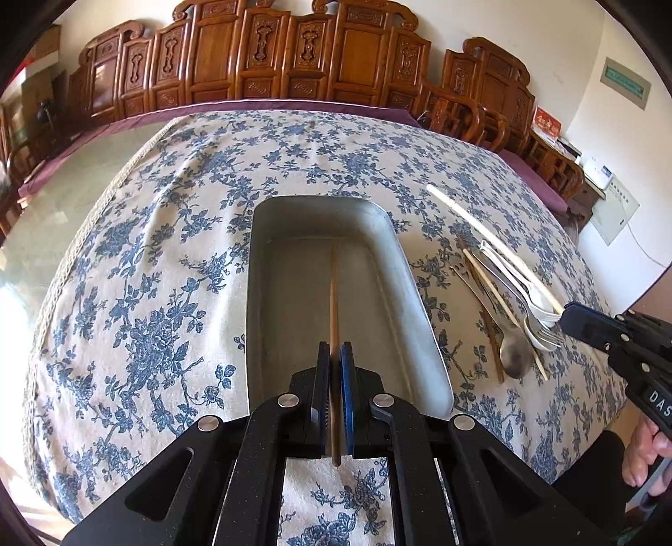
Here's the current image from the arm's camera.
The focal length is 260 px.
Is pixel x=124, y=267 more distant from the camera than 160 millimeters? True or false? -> True.
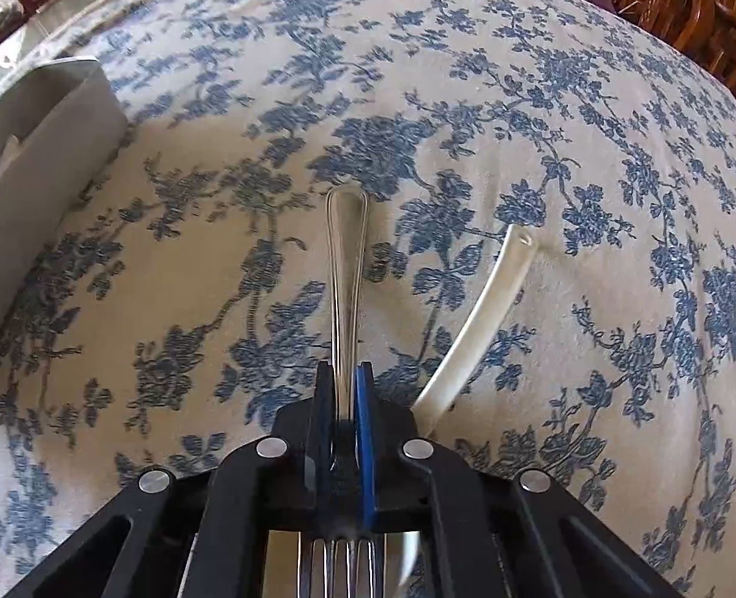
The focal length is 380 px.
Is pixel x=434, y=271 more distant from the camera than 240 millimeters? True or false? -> False.
